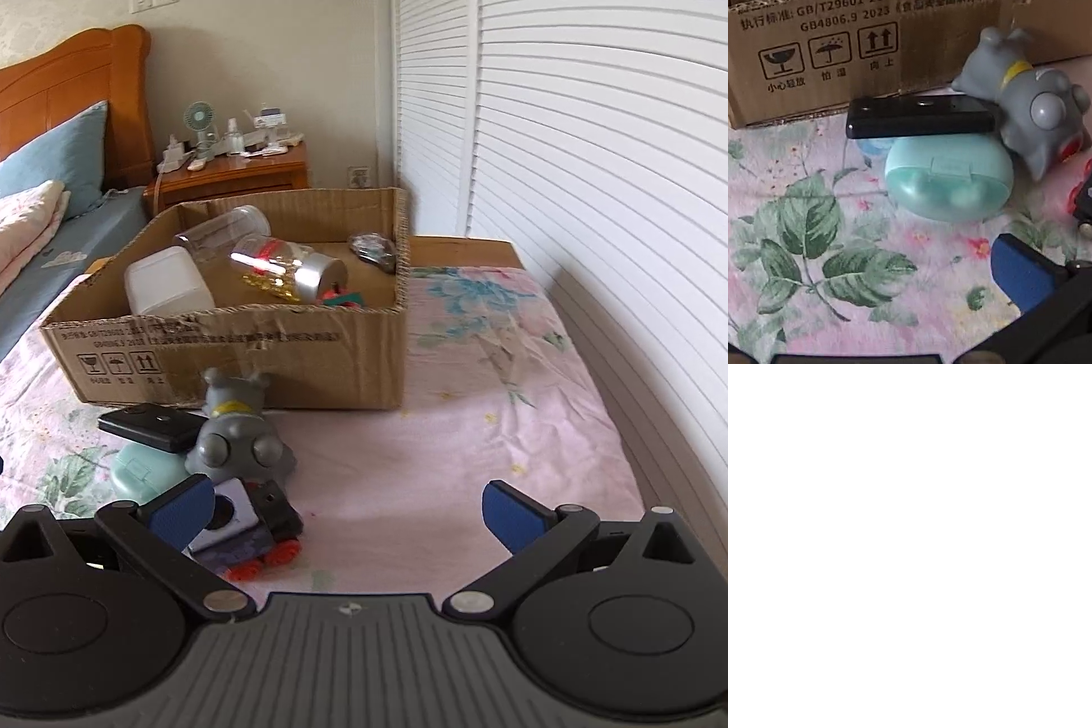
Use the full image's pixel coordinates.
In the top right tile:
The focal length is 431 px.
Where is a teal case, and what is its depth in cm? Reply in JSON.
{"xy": [948, 179], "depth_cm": 18.2}
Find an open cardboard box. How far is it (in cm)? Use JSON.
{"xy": [919, 37], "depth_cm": 21.2}
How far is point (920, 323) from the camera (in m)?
0.162
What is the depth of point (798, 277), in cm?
18.0
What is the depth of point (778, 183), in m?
0.210
